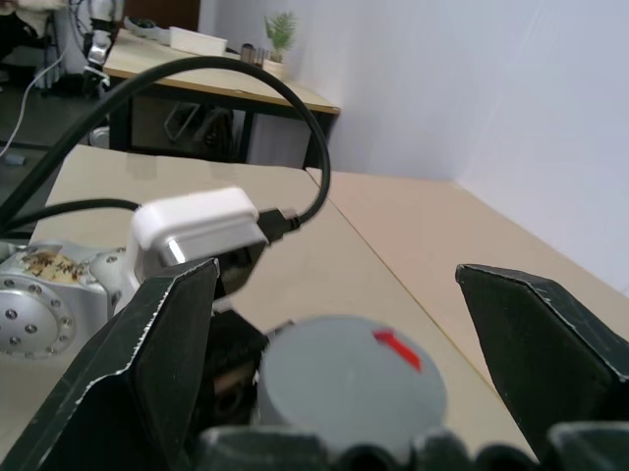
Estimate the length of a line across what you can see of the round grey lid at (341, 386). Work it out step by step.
Actual size ~ 4.7 cm
Opposite edges: (259, 377), (445, 398)
Size in pixels = sqrt((445 - 259)**2 + (398 - 377)**2) = 187 px
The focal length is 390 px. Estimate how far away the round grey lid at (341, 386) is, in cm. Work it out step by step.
Distance from the camera = focal length * actual size / size in pixels = 390 * 4.7 / 187 = 9.8 cm
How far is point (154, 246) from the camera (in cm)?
12.6
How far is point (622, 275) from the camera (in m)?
0.619
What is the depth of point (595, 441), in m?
0.049
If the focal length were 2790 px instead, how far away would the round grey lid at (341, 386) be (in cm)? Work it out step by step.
Distance from the camera = focal length * actual size / size in pixels = 2790 * 4.7 / 187 = 70.1 cm
